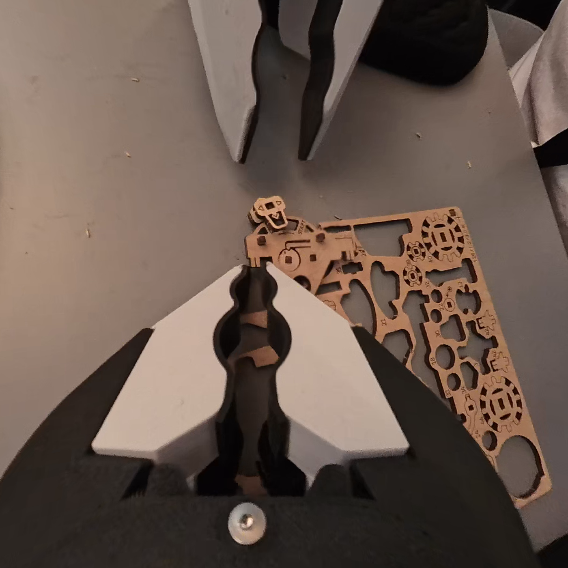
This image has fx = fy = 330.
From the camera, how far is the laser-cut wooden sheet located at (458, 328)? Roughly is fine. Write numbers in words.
nineteen centimetres
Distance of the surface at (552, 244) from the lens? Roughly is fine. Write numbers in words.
twenty-four centimetres
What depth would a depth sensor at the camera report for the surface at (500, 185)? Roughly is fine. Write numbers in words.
twenty-three centimetres
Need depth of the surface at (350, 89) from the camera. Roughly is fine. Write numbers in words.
twenty centimetres
